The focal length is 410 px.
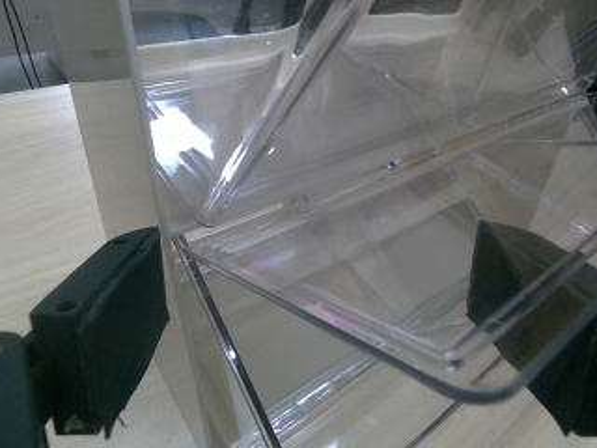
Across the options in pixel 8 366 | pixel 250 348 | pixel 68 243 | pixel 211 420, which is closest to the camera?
pixel 8 366

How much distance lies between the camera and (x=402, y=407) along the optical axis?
218mm

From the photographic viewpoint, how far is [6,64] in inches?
50.07

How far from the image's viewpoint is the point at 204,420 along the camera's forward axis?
6.36 inches

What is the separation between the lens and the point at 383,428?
208 millimetres

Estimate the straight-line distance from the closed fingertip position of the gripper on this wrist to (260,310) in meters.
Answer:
0.141

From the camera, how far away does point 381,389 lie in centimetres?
22.4

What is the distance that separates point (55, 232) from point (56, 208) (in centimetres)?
2.4

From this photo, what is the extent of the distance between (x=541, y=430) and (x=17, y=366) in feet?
0.837

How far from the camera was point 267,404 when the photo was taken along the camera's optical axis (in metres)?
0.206

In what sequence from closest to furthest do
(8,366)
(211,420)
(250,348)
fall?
(8,366)
(211,420)
(250,348)

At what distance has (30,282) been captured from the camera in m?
0.233

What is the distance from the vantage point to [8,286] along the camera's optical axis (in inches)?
8.98

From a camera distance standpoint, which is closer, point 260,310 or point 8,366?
point 8,366

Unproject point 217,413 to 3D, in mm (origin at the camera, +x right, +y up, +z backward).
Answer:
(-34, -79, -167)

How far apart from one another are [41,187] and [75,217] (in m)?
0.045

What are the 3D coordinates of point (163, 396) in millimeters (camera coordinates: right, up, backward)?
(-68, -87, -200)

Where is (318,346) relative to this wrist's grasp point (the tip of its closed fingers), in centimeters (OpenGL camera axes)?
(0.8, -6.3, -12.1)

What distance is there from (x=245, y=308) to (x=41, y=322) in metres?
0.186

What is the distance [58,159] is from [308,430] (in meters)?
0.275

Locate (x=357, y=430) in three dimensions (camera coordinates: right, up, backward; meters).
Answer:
(0.029, -0.104, -0.206)

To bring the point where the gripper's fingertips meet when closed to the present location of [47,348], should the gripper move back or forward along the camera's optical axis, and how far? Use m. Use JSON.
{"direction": "back", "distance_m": 0.052}

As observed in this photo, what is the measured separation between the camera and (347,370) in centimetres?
22.8

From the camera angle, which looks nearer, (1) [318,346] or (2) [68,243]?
(1) [318,346]

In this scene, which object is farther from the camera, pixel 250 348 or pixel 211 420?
pixel 250 348
